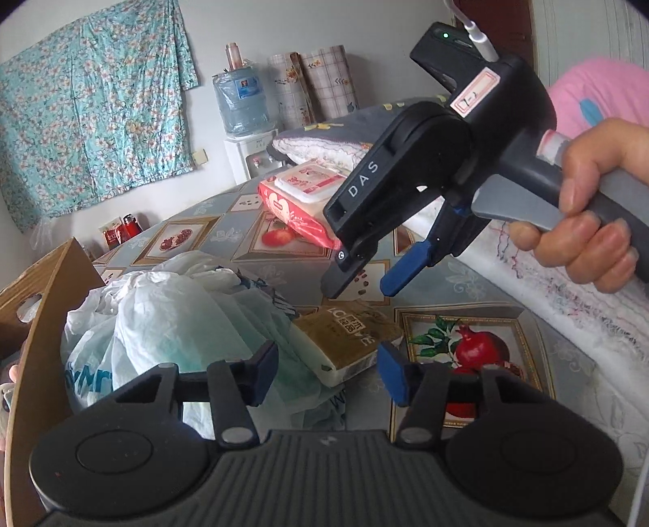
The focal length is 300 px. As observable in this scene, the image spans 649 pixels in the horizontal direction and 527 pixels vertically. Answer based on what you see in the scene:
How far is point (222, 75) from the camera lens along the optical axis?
4.140 feet

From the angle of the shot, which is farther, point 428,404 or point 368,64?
point 368,64

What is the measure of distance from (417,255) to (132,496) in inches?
8.42

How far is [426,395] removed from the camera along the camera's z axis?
77 millimetres

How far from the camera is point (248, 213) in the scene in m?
0.51

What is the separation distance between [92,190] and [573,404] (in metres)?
2.02

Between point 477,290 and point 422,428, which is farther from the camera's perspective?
point 477,290

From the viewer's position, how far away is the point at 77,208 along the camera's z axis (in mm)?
1288

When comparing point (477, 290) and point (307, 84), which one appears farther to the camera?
point (307, 84)

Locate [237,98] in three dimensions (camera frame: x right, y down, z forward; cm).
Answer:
(-47.6, -93.4, 134.2)

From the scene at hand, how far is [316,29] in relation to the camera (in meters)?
1.49

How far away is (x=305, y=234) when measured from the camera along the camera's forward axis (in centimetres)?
36.3

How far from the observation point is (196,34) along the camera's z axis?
1.19m

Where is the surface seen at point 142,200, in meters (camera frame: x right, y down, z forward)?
(-1.125, -0.465, 1.545)

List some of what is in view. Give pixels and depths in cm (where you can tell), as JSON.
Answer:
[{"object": "patterned tablecloth", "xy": [466, 283], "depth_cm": 27.6}, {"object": "gold tissue pack", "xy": [350, 340]}, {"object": "folded white quilt", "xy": [547, 283]}, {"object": "water dispenser", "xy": [243, 109]}, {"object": "cardboard box", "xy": [36, 307]}]

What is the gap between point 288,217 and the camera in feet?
1.25

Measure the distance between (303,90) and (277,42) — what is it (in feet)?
1.27

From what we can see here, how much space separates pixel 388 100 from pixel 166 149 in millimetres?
1629
